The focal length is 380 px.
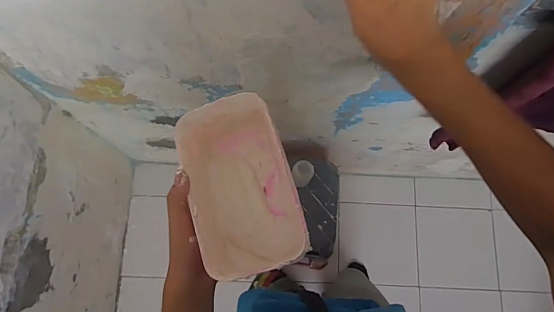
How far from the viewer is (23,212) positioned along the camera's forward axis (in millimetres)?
816

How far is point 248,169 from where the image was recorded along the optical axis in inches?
18.34

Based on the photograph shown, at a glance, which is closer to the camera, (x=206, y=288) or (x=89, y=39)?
(x=206, y=288)

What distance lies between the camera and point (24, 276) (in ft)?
2.697

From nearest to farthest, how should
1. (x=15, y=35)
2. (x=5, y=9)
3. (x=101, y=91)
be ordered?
(x=5, y=9)
(x=15, y=35)
(x=101, y=91)

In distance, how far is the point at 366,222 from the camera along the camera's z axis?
153.2 centimetres

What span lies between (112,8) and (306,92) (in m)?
0.396

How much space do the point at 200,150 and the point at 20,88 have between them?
563mm

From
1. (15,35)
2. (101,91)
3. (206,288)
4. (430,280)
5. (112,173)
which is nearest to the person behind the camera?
(206,288)

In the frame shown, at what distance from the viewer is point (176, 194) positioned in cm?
39.6

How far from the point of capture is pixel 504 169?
0.365 metres

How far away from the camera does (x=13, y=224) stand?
2.571ft

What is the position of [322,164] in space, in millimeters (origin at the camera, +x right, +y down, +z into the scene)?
(126, 23, 1055)

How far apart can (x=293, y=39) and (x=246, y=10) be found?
0.302 feet

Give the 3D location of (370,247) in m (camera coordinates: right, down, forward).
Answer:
(0.373, 0.362, 1.517)

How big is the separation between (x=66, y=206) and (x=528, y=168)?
1022 mm

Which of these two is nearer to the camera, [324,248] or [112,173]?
[324,248]

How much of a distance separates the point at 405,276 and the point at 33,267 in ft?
4.005

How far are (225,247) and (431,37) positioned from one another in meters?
0.312

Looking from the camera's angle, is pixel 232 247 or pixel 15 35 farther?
pixel 15 35

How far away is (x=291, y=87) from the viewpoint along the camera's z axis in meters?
0.789

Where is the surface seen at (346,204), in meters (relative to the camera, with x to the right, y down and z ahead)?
(0.280, 0.197, 1.548)

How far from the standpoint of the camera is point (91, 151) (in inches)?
44.08
